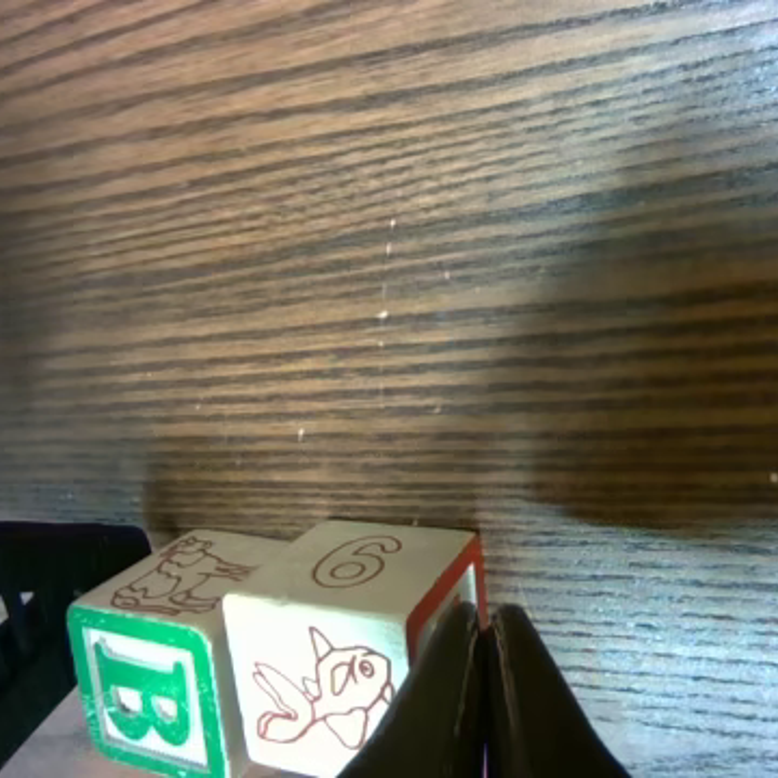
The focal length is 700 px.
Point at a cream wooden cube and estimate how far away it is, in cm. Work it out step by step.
Location: (331, 614)
Edge pixels: (243, 724), (427, 527)
Span in pixels = √((427 - 243)² + (724 - 527)²) = 270 px
Physical span ≈ 4.1 cm
Depth = focal length · physical span / span in pixels = 700 · 4.1 / 270 = 10.6 cm
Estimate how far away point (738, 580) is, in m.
0.107
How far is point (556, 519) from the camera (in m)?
0.115
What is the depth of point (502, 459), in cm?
11.6
